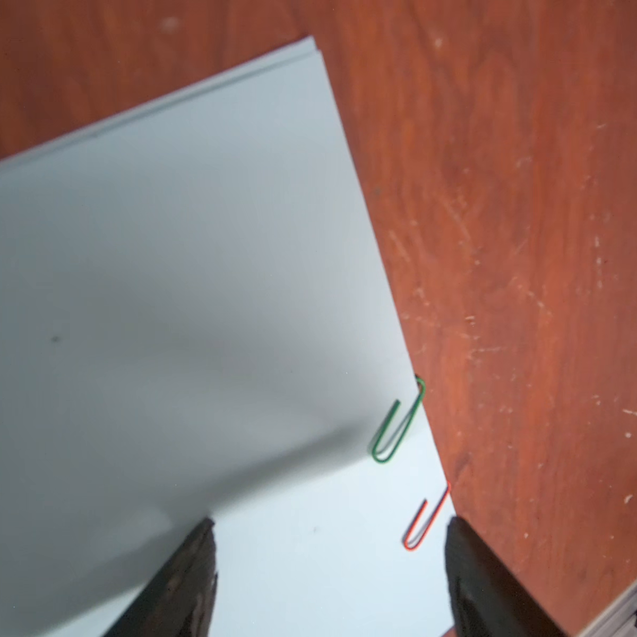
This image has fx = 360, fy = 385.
[request] The light blue document at x=108, y=331 — how much sideways and how much up or down to line up? A rough figure will do. Answer in a sentence.
[reply] Shift 45 mm left and 56 mm up.
